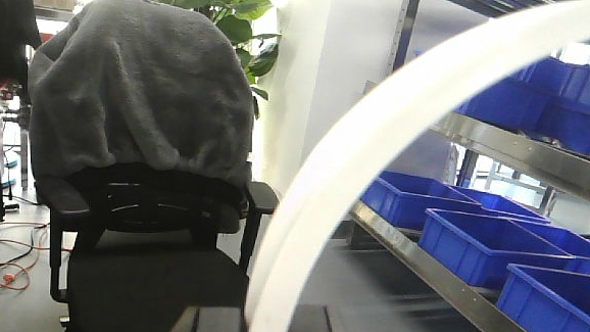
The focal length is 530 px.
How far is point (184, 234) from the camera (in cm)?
171.9
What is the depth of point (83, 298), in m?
1.276
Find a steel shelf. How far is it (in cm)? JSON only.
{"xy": [447, 281], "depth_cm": 182.4}
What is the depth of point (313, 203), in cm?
8.8
